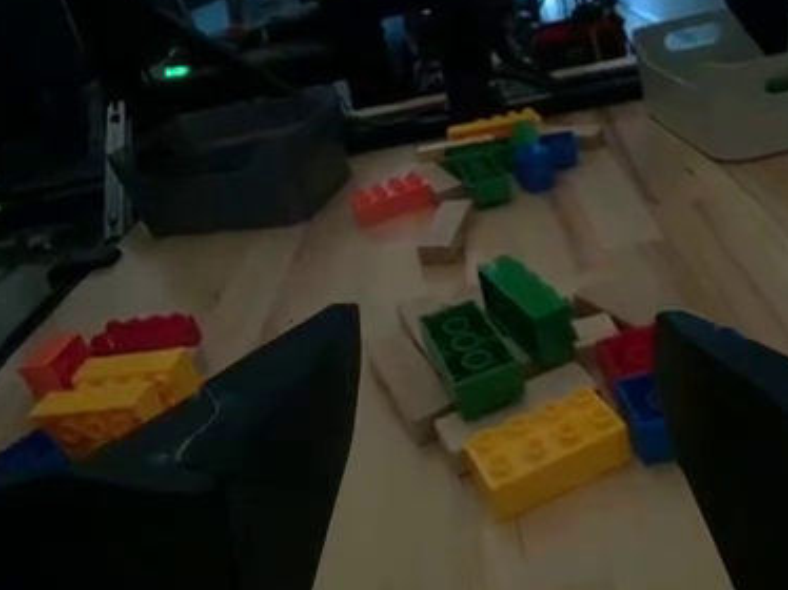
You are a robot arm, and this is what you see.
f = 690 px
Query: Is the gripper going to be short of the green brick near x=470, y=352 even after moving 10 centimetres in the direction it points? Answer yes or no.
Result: yes
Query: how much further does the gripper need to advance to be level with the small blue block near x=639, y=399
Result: Around 0.153 metres forward.
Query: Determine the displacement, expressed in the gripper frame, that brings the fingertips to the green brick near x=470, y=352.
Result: You'd move 0.002 metres left, 0.118 metres down and 0.184 metres forward.
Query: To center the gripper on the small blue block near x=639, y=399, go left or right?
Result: My answer: right.
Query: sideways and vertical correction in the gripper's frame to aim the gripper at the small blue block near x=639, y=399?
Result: Go 0.070 metres right and 0.122 metres down.
